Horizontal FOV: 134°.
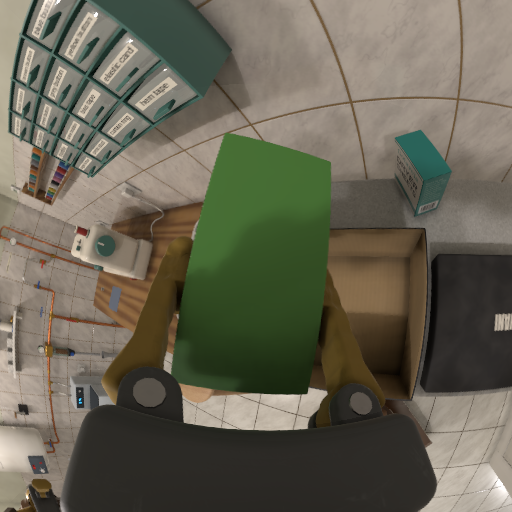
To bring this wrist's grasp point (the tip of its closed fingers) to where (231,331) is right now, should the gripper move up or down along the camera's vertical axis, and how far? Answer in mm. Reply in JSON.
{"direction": "down", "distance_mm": 23}

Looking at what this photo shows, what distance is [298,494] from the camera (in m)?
0.02

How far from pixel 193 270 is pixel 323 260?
0.06 meters

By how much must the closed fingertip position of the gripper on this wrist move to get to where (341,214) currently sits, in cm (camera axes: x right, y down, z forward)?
(15.8, -8.5, 23.7)

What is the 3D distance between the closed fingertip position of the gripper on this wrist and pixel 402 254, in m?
0.27

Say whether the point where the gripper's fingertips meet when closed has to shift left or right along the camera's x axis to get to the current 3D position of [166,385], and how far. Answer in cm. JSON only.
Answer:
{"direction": "left", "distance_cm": 2.0}

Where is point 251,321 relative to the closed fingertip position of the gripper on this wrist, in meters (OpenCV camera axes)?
(0.002, 0.019, -0.043)

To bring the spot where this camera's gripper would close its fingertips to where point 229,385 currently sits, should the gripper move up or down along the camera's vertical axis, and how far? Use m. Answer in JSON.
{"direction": "down", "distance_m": 0.048}

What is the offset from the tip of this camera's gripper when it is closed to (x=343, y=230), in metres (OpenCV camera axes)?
(0.109, -0.040, 0.112)

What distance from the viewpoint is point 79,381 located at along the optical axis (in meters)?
1.24

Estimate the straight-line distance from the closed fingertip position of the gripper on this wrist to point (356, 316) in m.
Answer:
0.25

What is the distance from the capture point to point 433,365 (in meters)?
0.20

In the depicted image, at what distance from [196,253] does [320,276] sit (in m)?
0.06

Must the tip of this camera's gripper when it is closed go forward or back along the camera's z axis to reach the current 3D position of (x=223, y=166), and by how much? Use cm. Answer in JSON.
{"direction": "back", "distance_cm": 3.1}

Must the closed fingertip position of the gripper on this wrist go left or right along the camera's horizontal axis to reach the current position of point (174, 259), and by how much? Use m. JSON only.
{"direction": "left", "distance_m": 0.038}

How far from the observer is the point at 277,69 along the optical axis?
0.826ft

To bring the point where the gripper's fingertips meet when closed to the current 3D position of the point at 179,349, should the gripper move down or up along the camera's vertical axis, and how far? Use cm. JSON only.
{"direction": "down", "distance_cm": 3.0}

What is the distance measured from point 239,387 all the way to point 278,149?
12.3 centimetres

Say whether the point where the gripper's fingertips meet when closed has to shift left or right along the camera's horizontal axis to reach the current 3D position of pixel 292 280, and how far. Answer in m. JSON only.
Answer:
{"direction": "right", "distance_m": 0.021}

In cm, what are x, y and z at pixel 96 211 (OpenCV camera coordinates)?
(-92.8, -25.9, 102.4)
